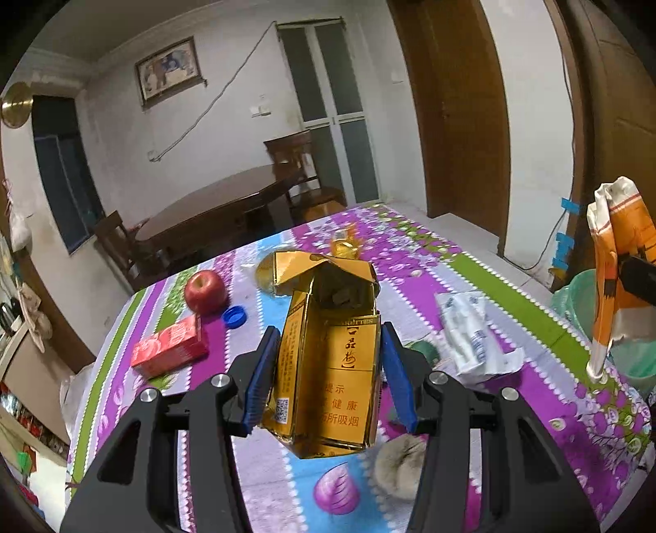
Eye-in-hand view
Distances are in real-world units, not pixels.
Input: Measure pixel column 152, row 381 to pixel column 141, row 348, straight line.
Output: Around 0.053 m.
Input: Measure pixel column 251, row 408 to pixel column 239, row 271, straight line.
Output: Around 0.472 m.
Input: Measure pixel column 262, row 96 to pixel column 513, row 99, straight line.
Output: Around 1.945 m.
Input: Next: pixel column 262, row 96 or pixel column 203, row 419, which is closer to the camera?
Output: Pixel column 203, row 419.
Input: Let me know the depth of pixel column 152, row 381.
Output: Around 0.285 m.
